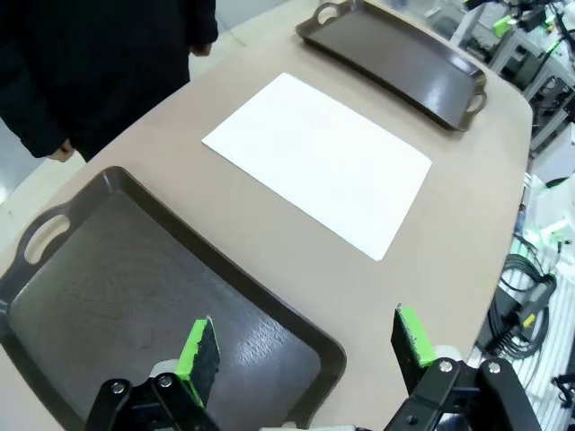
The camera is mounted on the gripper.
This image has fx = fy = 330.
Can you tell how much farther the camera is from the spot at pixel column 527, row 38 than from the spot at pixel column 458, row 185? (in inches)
32.2
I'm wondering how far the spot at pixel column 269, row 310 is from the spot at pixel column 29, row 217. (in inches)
59.7
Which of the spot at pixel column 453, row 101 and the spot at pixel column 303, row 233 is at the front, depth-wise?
spot at pixel column 303, row 233
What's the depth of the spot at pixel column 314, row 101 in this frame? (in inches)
20.4
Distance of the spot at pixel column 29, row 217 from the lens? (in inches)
48.3
